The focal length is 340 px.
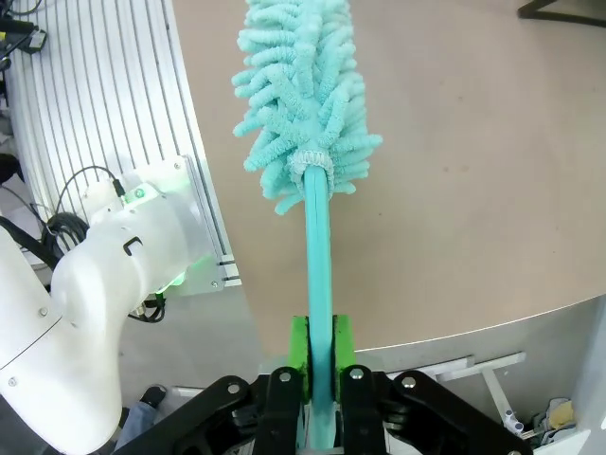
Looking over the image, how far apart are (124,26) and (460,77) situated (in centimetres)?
52.8

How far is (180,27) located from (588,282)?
651 millimetres

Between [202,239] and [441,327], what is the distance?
399 mm

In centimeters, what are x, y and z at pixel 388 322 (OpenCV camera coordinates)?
(11.6, 11.7, 43.3)

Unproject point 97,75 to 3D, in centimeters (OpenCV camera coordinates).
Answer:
(-36.2, -28.1, 48.4)

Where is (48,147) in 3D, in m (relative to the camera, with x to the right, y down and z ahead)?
(-0.509, -0.174, 0.539)

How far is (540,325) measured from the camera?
1.290m

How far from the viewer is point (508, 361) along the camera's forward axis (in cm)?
134.1

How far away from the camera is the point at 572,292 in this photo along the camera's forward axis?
38.7 cm

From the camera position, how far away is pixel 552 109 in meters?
0.312

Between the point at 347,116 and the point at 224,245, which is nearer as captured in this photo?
the point at 347,116

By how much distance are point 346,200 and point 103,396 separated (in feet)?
1.113

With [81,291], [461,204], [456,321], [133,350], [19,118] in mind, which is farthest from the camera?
[133,350]

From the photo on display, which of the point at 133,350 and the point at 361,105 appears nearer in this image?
the point at 361,105

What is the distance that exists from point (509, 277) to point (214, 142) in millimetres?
410

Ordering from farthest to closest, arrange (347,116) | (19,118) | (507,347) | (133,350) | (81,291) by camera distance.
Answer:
(133,350) > (507,347) > (19,118) > (81,291) > (347,116)

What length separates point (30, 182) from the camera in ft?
1.877

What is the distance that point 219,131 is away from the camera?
0.369 m

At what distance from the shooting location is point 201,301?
4.946 ft

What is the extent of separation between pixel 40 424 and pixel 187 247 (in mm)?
365

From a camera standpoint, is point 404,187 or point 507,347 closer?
point 404,187

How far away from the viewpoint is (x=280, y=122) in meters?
0.137

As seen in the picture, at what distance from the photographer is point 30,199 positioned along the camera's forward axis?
589 millimetres
